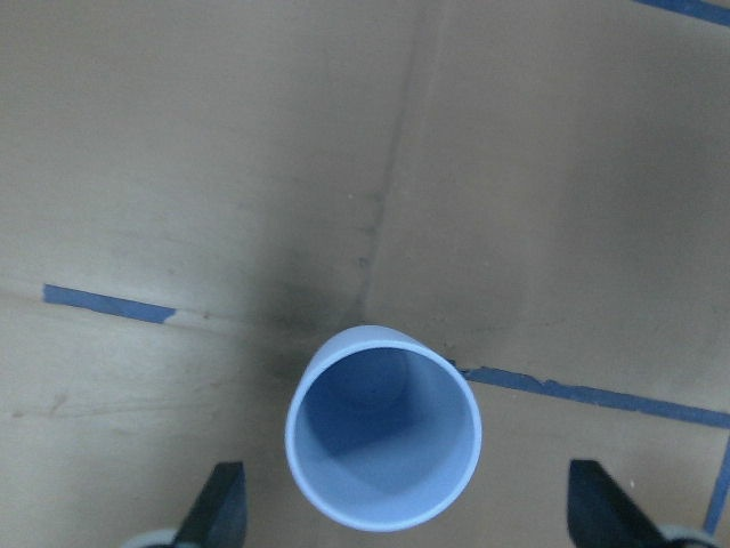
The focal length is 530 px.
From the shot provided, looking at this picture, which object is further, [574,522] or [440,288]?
[440,288]

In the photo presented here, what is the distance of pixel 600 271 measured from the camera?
0.317 meters

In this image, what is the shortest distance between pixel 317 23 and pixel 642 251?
0.763 feet

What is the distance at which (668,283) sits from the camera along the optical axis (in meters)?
0.320

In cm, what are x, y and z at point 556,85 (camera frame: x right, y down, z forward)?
(10.8, -10.9, 30.6)

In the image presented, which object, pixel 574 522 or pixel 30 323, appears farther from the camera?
pixel 30 323

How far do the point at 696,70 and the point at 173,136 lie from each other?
1.004ft

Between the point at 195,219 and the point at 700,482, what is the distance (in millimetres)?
352

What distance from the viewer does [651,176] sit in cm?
31.4

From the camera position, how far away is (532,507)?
328 millimetres

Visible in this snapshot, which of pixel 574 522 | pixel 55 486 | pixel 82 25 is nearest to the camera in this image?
pixel 574 522

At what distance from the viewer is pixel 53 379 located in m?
0.304

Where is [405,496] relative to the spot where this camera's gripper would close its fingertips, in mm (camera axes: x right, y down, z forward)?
(4, 39, 70)

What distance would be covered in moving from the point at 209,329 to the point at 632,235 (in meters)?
0.257

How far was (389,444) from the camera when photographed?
27.6 centimetres

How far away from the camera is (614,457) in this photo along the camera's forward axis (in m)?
0.328

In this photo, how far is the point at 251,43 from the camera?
29.4cm

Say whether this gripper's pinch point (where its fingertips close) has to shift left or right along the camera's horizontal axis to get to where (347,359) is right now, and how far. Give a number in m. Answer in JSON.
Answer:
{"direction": "left", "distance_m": 0.025}

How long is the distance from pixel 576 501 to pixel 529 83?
0.240m

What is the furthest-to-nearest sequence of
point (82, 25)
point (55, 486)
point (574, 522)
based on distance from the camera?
point (55, 486) → point (82, 25) → point (574, 522)

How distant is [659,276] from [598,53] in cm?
13.8

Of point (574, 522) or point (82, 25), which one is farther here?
point (82, 25)

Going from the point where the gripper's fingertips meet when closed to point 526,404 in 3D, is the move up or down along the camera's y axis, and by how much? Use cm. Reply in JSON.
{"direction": "down", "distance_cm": 2.2}

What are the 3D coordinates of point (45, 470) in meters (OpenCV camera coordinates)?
(-0.191, 0.116, 0.308)

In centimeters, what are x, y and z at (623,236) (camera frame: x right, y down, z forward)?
(15.2, -2.2, 31.6)

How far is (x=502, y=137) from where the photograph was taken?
1.006ft

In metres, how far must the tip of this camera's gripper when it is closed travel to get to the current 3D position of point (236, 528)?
0.053
